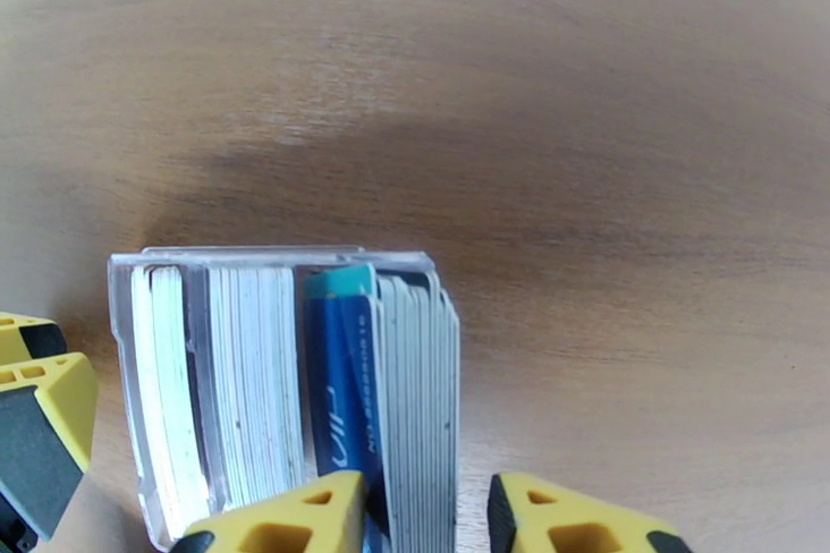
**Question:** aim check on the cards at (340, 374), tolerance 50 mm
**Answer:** yes

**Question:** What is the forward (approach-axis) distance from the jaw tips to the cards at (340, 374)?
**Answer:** about 18 mm

